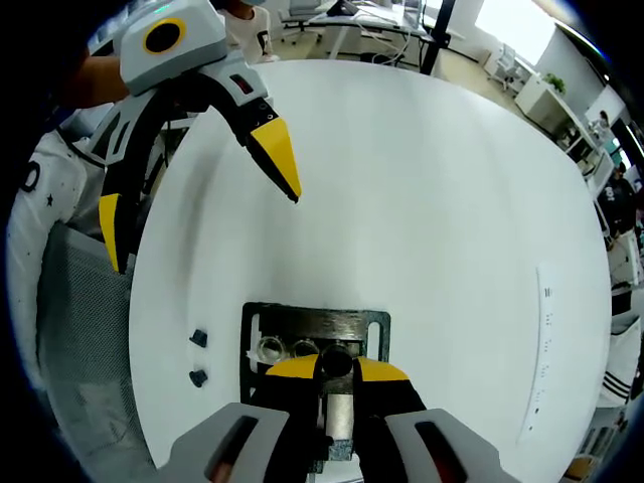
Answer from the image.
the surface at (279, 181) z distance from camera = 12cm
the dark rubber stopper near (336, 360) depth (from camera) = 11cm
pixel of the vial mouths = (270, 348)
